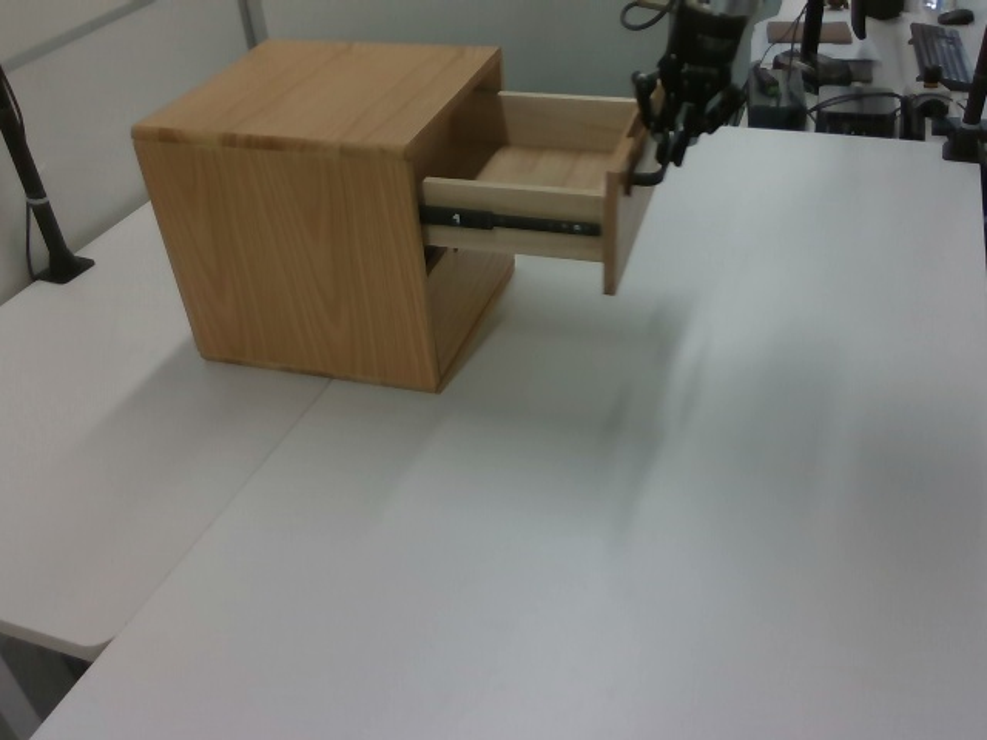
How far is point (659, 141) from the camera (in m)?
1.082
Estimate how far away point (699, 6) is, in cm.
96.5
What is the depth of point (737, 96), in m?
1.053
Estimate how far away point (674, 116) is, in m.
1.056
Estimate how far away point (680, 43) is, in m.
1.000
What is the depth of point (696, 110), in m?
1.052
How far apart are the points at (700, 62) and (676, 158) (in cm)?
13.0
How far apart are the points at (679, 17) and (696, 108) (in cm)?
10.0
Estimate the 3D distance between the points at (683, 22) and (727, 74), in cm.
8.4
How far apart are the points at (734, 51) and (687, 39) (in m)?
0.055
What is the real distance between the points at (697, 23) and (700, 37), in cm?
1.4
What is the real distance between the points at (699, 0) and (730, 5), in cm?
3.1
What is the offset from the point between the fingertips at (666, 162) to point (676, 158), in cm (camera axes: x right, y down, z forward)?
1.0, -0.4, -0.5
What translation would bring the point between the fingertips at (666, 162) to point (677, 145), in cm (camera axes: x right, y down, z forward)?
1.1, -1.8, -0.7
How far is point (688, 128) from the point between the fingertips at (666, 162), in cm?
5.0
